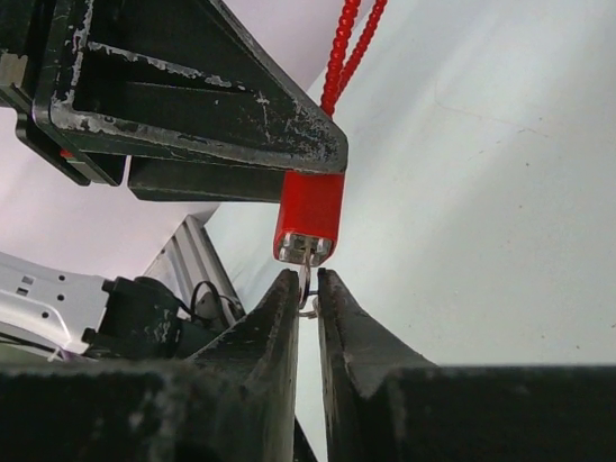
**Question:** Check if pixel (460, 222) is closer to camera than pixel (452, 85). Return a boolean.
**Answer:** true

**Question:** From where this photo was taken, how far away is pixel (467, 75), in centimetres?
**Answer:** 46.6 centimeters

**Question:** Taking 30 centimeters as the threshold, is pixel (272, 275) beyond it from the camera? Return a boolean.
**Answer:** true

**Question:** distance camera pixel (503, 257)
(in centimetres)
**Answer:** 35.0 centimeters

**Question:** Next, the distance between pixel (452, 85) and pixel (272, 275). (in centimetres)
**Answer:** 27.5 centimeters

